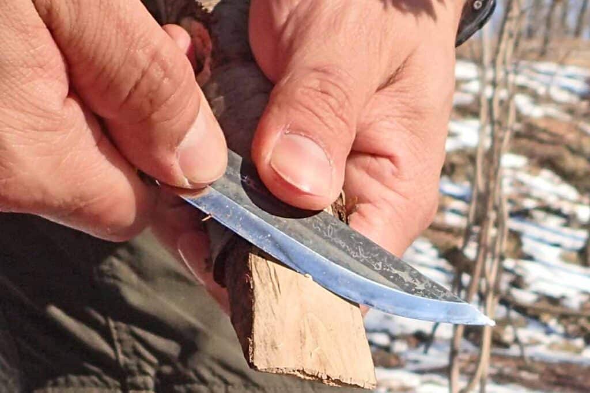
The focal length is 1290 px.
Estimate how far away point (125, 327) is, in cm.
40.5
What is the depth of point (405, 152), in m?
0.364
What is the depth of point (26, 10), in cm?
27.9
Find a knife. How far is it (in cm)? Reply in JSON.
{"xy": [326, 249], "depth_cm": 30.4}
